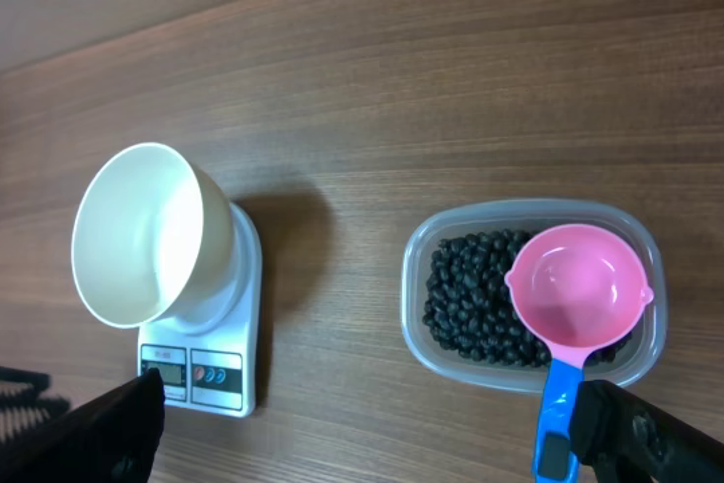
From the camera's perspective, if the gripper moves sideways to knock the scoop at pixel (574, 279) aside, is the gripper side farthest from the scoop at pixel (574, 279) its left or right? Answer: Left.
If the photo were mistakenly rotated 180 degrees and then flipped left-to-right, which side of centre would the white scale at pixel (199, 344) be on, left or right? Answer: Left.
